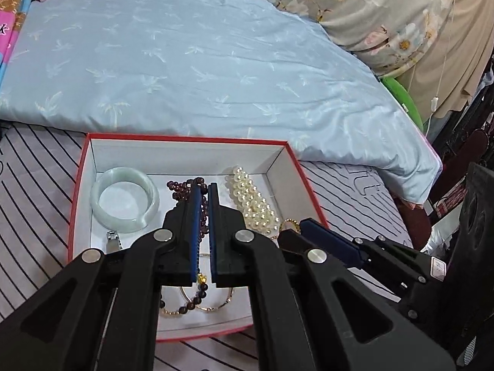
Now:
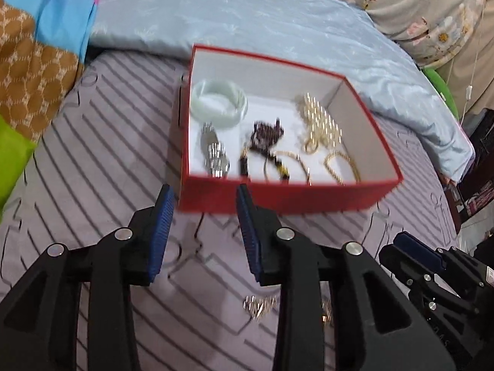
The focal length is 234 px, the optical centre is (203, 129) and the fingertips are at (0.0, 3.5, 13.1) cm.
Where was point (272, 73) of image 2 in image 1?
[189, 152]
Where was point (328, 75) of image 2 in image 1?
[263, 144]
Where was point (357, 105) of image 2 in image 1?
[298, 177]
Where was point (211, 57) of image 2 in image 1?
[111, 145]
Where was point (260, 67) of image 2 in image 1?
[174, 148]
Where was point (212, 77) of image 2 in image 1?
[116, 166]
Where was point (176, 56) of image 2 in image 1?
[82, 131]
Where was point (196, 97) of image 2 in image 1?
[97, 196]
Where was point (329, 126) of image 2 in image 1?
[262, 212]
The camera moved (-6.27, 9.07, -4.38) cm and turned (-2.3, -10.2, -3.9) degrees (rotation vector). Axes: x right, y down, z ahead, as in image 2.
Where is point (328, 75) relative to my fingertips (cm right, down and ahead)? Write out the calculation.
Same point in image 1: (263, 144)
Lens distortion: too large to triangulate
Estimated depth: about 29.5 cm
Right of the camera: about 17.9 cm
Down from the camera: about -7.7 cm
From the fingertips = (right, down, depth) - fingertips = (17.9, -7.7, 29.5) - (0.0, 3.5, 13.1) = (17.9, -11.2, 16.4) cm
Between the fingers? no
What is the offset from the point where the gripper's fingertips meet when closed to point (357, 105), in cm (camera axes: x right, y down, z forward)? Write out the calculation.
Same point in image 1: (298, 177)
Lens distortion: too large to triangulate
Estimated depth: about 26.7 cm
Right of the camera: about 20.9 cm
Down from the camera: about -3.2 cm
From the fingertips = (right, down, depth) - fingertips = (20.9, -3.2, 26.7) - (0.0, 3.5, 13.1) = (20.9, -6.7, 13.6) cm
Between the fingers? no
